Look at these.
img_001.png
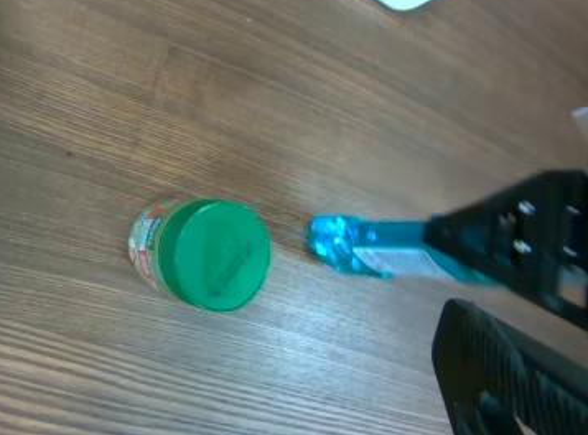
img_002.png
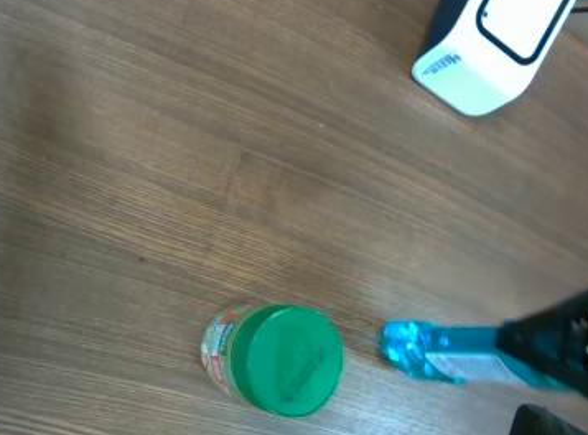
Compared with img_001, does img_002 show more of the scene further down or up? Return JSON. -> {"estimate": "up"}
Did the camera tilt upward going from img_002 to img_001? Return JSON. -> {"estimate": "no"}
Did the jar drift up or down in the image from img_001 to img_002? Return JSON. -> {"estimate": "down"}
